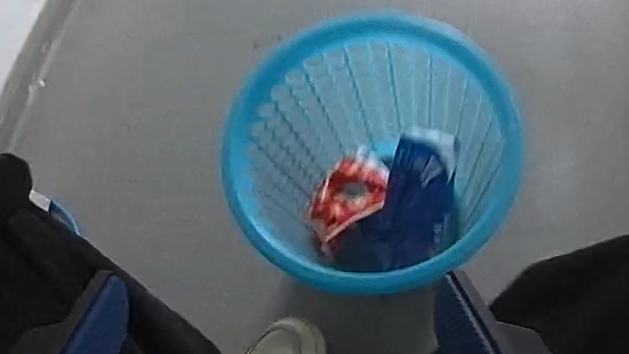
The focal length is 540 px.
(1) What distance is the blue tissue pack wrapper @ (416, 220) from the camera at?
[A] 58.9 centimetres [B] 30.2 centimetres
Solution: [A]
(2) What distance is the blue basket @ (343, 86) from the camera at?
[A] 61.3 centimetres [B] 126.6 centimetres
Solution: [A]
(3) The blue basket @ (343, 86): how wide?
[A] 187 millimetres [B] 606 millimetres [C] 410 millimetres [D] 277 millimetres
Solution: [D]
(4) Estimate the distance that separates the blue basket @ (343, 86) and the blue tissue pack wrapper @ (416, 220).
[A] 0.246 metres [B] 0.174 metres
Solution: [B]
